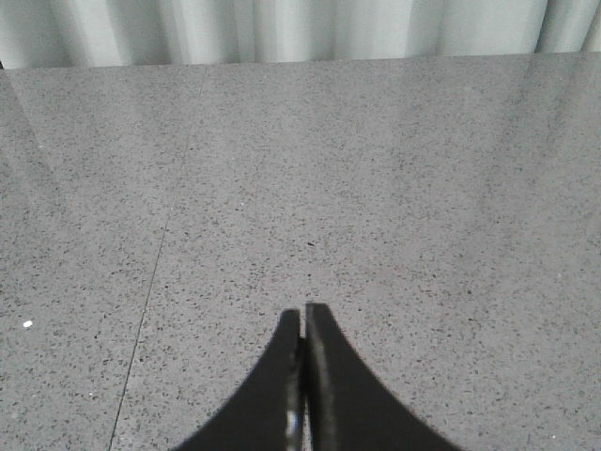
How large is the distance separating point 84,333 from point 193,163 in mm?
207

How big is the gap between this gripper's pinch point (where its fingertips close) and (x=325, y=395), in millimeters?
41

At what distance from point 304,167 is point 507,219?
192 millimetres

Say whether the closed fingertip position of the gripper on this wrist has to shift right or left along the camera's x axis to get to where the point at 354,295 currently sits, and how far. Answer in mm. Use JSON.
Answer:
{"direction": "right", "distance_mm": 39}

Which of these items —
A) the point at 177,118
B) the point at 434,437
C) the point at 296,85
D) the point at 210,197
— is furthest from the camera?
the point at 296,85

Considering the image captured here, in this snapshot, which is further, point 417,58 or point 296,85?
point 417,58

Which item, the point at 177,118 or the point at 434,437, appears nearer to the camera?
the point at 434,437

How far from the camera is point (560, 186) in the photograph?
1.431 feet

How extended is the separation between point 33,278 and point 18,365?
0.077 meters

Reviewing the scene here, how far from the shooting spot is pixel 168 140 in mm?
506

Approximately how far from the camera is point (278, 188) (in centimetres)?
44.0

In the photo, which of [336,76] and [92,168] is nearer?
[92,168]

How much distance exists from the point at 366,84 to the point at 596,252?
338 millimetres

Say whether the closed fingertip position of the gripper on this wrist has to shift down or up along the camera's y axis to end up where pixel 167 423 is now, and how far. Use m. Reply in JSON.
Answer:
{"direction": "down", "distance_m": 0.091}

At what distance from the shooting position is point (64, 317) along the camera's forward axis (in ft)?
1.090

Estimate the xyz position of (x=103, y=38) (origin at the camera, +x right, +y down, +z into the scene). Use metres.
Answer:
(-0.259, -0.235, 0.624)

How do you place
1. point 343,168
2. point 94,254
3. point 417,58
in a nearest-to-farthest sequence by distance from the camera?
point 94,254
point 343,168
point 417,58

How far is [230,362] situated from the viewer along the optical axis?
0.304m

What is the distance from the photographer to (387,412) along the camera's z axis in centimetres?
7.0

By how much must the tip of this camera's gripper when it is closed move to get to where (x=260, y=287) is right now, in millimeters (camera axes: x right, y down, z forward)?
(-31, 23, 232)

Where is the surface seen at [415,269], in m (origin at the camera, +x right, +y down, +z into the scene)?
(0.092, 0.043, 0.362)

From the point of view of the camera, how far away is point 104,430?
0.272 m

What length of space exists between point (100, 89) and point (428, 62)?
0.440m

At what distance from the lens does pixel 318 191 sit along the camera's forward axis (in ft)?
1.429

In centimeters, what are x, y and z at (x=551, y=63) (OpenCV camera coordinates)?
(34.7, -20.6, 63.6)

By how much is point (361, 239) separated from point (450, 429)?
16.1 cm

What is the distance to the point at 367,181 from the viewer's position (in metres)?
0.446
